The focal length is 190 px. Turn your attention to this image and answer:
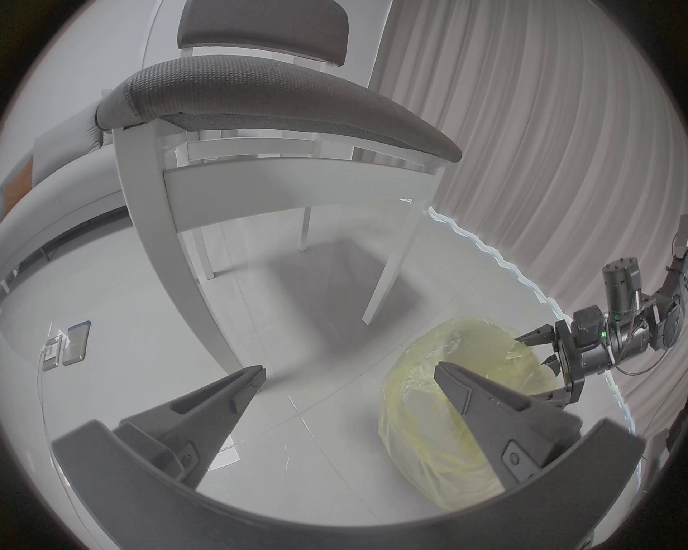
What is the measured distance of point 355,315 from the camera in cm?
51.7

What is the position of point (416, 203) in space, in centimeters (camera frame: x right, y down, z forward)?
(11.9, -12.1, 28.6)

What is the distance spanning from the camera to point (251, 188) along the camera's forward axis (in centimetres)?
10.7

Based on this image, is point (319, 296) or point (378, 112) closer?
point (378, 112)

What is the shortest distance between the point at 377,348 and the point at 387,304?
0.16 m

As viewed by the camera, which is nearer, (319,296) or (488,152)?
(319,296)

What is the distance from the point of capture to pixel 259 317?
1.470 feet

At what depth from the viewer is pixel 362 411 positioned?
1.094 ft

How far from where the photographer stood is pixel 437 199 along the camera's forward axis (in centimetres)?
136.5

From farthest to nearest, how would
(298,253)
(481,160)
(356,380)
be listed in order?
(481,160), (298,253), (356,380)

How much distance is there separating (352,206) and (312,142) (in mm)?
720

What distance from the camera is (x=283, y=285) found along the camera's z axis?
0.55m

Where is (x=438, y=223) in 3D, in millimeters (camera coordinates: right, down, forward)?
(705, -401, 1294)

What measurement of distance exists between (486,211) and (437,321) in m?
1.09

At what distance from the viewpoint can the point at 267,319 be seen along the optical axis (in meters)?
0.45

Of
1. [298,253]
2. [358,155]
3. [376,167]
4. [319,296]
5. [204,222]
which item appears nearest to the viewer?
[204,222]

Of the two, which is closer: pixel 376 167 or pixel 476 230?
pixel 376 167

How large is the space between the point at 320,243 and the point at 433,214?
3.744 feet

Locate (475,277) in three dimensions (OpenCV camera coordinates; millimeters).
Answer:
(665, 7, 829)

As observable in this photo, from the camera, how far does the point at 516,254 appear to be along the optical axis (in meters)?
0.99

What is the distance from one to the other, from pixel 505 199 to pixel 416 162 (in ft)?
4.12

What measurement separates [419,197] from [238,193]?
0.25 metres

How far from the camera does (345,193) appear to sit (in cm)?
16.6
